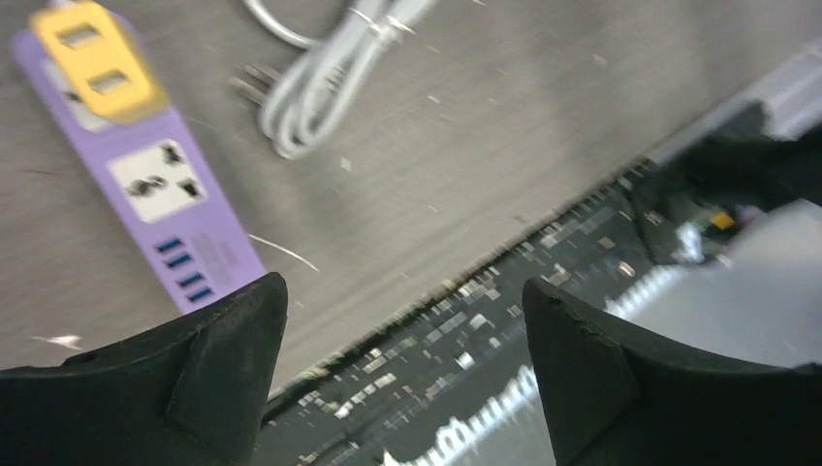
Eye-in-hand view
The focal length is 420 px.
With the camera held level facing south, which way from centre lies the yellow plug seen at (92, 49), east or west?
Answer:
east
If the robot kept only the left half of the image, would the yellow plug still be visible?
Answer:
yes
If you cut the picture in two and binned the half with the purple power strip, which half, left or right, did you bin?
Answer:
left
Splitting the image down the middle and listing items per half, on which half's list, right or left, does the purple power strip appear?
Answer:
left
